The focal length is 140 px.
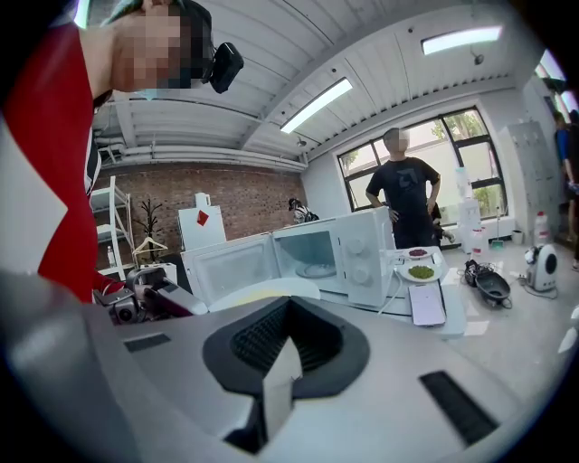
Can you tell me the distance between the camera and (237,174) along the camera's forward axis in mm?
2384

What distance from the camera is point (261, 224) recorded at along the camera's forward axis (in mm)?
2623

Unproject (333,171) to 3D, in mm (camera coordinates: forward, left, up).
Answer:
(2857, -996, 1311)

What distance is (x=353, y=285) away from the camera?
0.309 meters

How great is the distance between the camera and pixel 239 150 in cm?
205.6

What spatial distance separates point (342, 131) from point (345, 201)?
1498mm

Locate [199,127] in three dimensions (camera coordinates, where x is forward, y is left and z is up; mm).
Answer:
(1551, 1339, 1527)

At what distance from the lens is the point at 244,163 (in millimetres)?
2379

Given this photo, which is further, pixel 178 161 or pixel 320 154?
pixel 320 154

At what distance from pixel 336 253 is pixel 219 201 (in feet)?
7.452

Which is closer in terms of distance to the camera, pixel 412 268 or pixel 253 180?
pixel 412 268

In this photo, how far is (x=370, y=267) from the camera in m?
0.267

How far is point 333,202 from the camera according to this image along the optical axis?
300.0 centimetres

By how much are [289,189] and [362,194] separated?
1.656 metres

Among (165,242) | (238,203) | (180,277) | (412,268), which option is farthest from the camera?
(238,203)

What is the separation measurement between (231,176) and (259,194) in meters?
0.637

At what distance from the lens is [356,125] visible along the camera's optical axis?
85.13 inches

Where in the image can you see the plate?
(263, 292)
